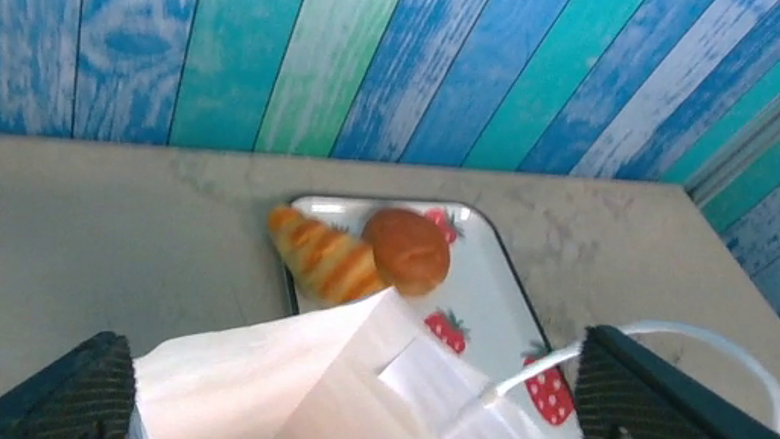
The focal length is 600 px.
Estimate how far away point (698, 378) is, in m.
0.665
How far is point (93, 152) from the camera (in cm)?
58.3
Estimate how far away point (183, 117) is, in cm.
62.4
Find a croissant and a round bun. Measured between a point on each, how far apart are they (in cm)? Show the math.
Croissant: at (329, 260), depth ≈ 52.7 cm
Round bun: at (411, 248), depth ≈ 57.8 cm
Gap across the image ≈ 7.8 cm
Depth gap = 57.8 − 52.7 = 5.1 cm
Distance = √(gap across the image² + depth gap²) = √(7.8² + 5.1²) = 9.3 cm
